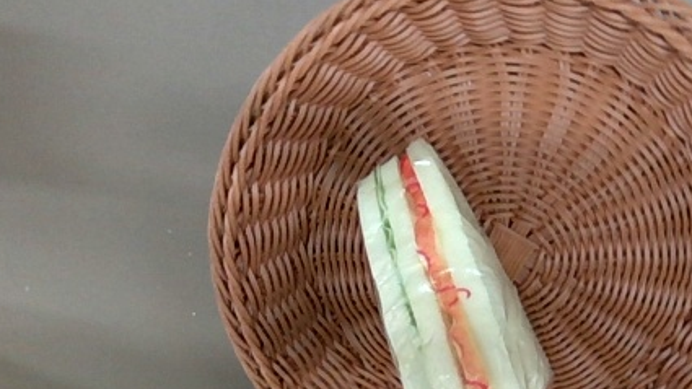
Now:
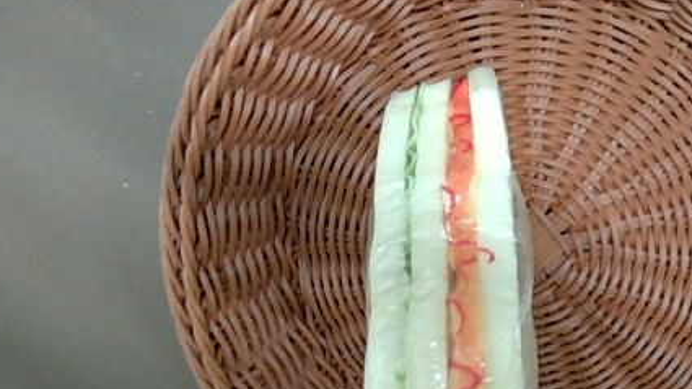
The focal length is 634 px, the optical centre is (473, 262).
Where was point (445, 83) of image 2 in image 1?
[393, 163]
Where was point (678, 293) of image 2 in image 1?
[638, 248]
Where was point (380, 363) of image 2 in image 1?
out of view
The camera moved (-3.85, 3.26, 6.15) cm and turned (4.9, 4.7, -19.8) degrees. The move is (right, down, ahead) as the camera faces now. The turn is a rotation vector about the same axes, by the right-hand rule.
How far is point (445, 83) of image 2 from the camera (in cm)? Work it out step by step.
Match in image 1: (393, 163)
Lens distortion: small
Without the rotation = (393, 163) rotated by (-4.9, -4.7, 19.8) degrees = (371, 186)
Disparity in y = 186 - 83 = 103 px
Pixels from centre = 186 - 262 = -76 px
Depth = (focal length · move down - pixels from centre · move ahead) / disparity = (634 · 3.26 - (-76) · 6.15) / 103 = (2066.84 - (-467.4)) / 103 = 2534.24 / 103 = 24.6 cm
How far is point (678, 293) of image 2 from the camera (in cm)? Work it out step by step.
Match in image 1: (638, 248)
Lens distortion: small
Without the rotation = (638, 248) rotated by (-4.9, -4.7, 19.8) degrees = (571, 348)
Disparity in x = 571 - 678 = -107 px
Pixels from centre = 571 - 473 = 98 px
Depth = (focal length · move right - pixels from centre · move ahead) / disparity = (634 · (-3.85) - 98 · 6.15) / (-107) = (-2440.9 - 602.7) / (-107) = -3043.6 / (-107) = 28.4 cm
